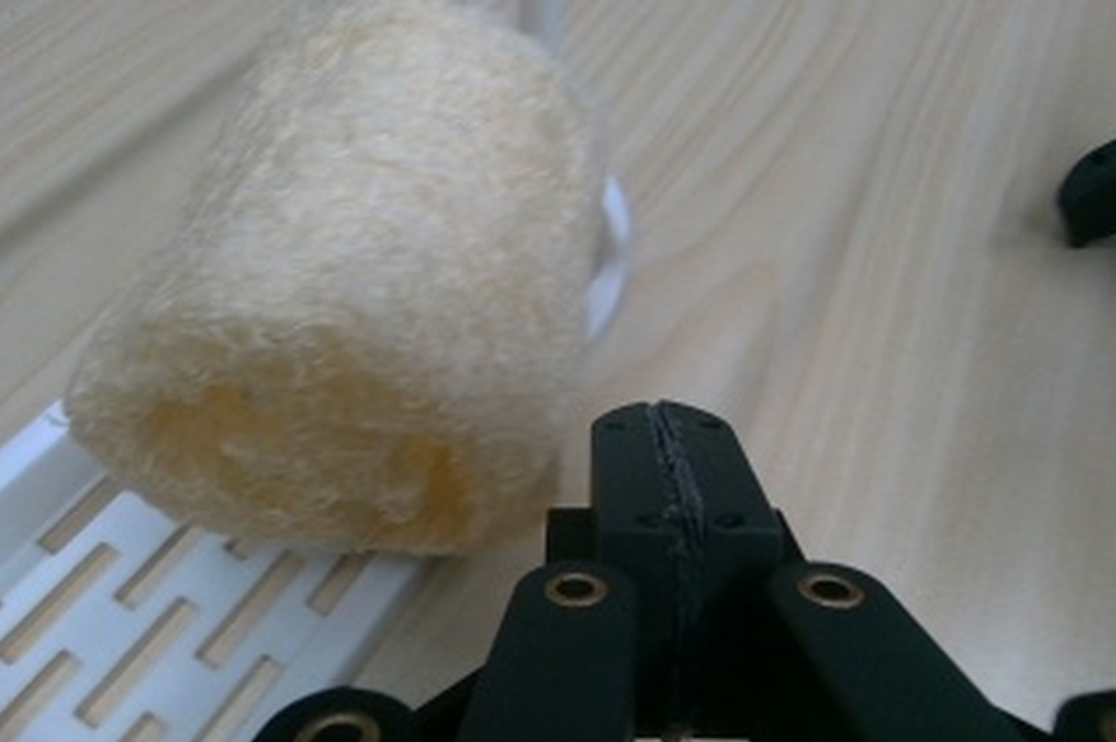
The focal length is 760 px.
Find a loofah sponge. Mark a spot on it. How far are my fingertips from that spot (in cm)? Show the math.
Where the fingertips would meet: at (652, 470), depth ≈ 11.4 cm
Loofah sponge: at (323, 390), depth ≈ 8.8 cm
Forward = object depth - fingertip depth = 8.8 - 11.4 = -2.6 cm
Right of the fingertips ≈ -4.0 cm
Down from the fingertips ≈ -1.1 cm
Straight-line distance = √(forward² + right² + down²) = √((-2.6)² + (-4.0)² + (-1.1)²) = 4.9 cm
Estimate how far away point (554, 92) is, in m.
0.12
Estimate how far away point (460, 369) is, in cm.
9.2
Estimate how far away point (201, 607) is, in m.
0.12
